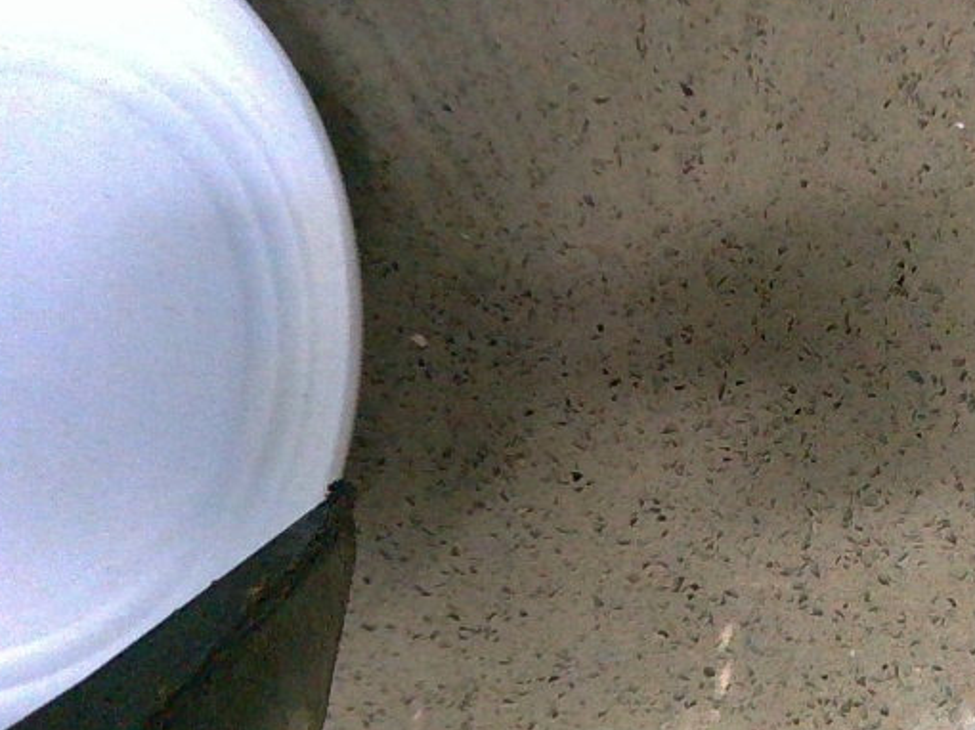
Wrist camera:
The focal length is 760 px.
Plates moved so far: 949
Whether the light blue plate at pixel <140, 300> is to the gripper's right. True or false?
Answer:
False
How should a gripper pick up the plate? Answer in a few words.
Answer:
Grip it gently by the rim.
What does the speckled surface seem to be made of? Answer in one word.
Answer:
Stone
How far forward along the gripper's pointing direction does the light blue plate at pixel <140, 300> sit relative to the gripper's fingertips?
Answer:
Around 0.081 m
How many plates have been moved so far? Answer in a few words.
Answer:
949 plates
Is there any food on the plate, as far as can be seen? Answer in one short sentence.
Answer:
No, the part of the plate in view is empty.
